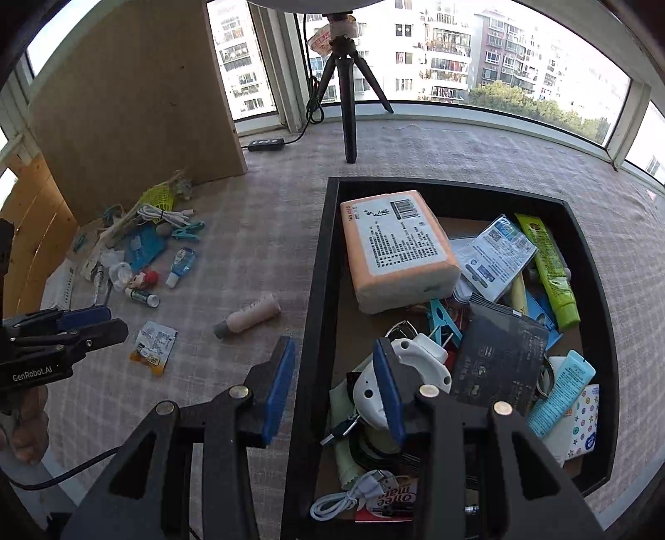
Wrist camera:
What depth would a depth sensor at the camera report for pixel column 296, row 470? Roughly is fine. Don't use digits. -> fourteen centimetres
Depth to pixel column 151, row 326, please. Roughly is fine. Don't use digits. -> twenty-five centimetres
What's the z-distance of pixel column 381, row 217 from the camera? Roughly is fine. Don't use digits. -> twenty-three centimetres
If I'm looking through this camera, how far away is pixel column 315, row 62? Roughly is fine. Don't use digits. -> thirty-three centimetres
